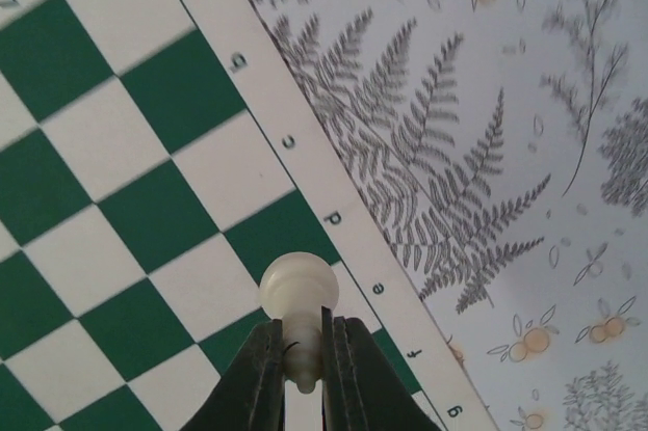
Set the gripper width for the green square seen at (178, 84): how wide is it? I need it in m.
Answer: Close to 0.04 m.
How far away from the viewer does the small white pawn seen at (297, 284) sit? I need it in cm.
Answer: Approximately 11 cm.
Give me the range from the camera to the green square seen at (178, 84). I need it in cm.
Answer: About 17 cm from the camera.
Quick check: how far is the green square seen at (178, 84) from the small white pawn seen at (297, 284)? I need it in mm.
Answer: ~100 mm
